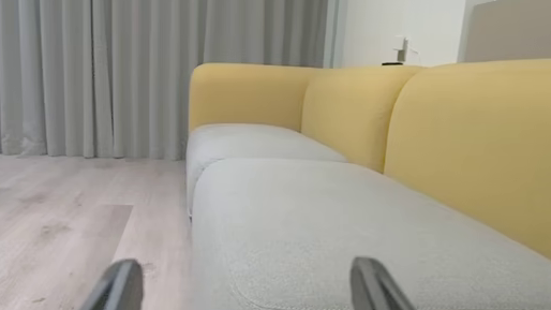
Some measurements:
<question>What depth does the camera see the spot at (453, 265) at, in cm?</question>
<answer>73.8 centimetres</answer>
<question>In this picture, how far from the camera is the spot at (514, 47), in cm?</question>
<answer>166.0 centimetres</answer>
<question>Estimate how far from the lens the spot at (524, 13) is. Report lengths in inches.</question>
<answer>63.7 inches</answer>
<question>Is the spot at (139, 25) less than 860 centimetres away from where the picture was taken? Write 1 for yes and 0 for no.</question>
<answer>1</answer>
